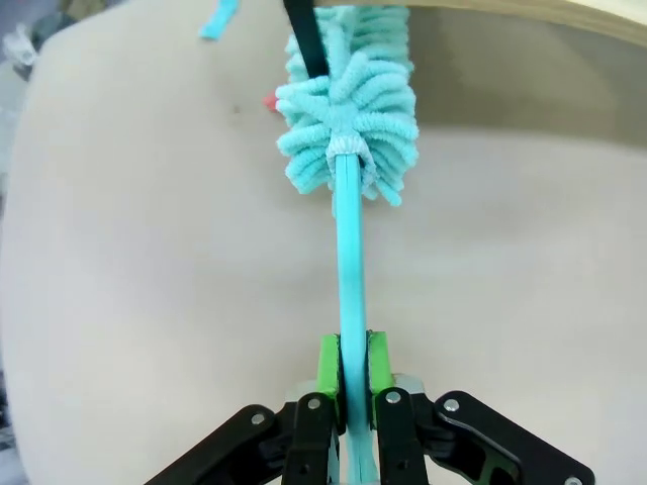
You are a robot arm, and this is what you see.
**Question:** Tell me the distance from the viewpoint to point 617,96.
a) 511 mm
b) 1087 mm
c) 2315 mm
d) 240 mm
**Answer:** d

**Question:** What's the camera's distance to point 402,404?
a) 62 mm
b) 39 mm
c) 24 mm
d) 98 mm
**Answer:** d

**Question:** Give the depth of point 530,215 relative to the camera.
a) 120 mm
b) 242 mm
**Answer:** b

